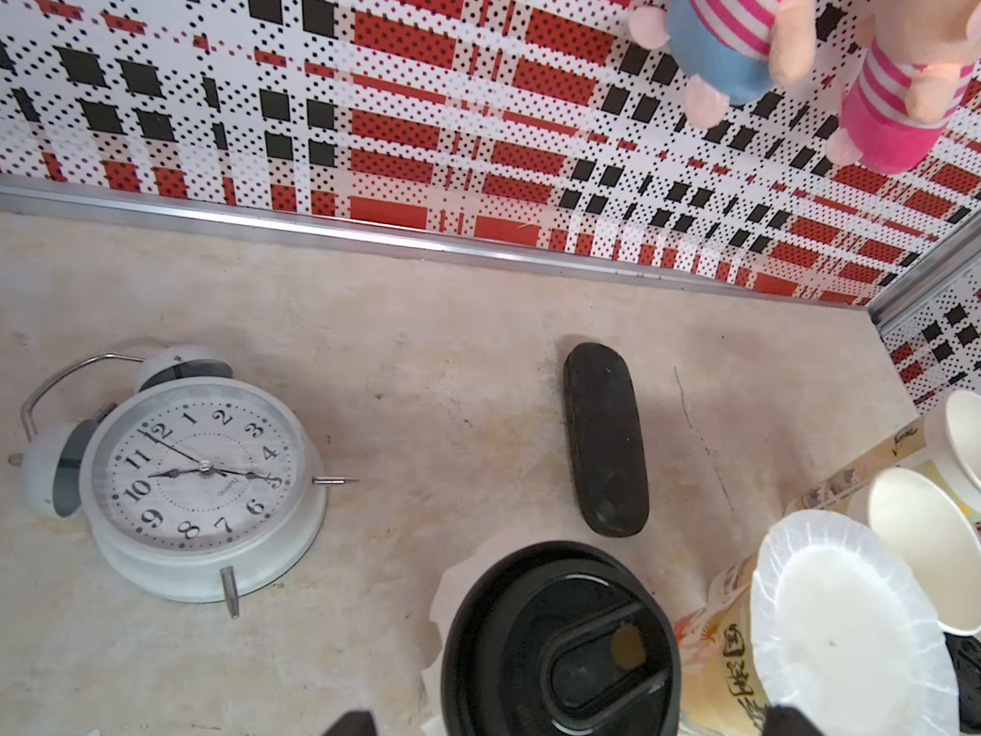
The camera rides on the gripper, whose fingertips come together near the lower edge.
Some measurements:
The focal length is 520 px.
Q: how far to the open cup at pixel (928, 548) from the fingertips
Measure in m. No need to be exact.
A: 0.32 meters
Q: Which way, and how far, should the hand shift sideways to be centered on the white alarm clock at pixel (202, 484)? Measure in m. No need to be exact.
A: left 0.20 meters
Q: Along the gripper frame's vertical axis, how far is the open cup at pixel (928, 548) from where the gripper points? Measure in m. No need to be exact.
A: down 0.11 meters
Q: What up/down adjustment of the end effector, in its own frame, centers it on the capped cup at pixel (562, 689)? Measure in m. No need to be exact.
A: down 0.05 meters
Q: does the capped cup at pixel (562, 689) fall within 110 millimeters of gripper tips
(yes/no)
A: yes
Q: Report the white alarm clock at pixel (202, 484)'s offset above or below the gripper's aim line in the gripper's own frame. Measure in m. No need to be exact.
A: down 0.06 meters
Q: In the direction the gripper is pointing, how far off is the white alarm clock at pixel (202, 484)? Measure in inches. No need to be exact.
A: 7 inches
